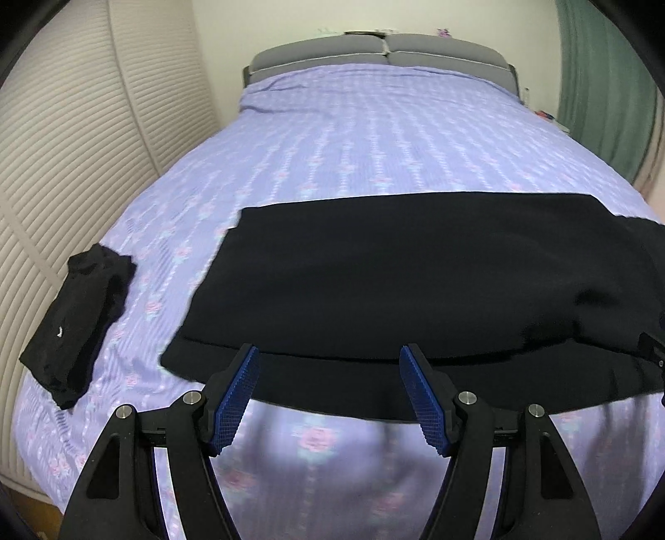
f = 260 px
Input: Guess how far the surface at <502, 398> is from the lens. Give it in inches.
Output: 5.1 in
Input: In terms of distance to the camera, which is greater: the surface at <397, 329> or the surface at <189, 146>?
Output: the surface at <189, 146>
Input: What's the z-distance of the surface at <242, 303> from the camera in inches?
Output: 8.3 in
